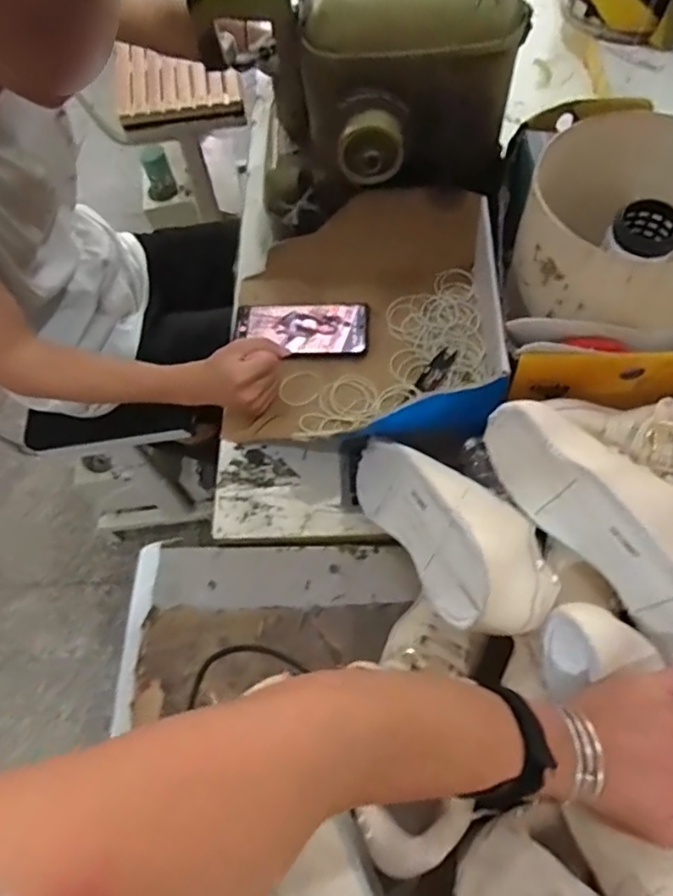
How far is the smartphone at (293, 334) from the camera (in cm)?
70.7
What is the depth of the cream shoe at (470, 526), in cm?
50.2
